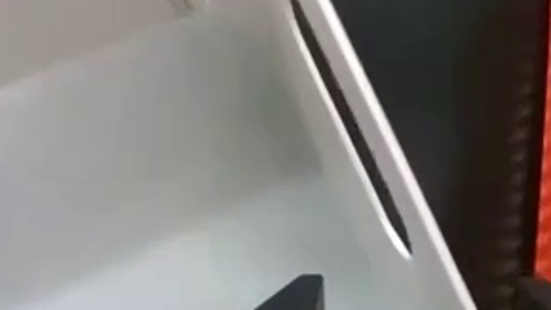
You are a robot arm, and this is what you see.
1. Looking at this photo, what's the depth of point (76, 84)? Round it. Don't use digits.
eight inches
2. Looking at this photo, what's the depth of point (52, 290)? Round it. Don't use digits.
seven inches
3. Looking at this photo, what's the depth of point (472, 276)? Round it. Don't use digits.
seven inches
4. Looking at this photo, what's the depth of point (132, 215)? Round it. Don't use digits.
seven inches
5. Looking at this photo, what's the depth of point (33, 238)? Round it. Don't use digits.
seven inches
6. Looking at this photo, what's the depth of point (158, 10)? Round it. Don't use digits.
eight inches
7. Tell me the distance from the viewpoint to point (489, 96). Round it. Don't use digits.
seven inches
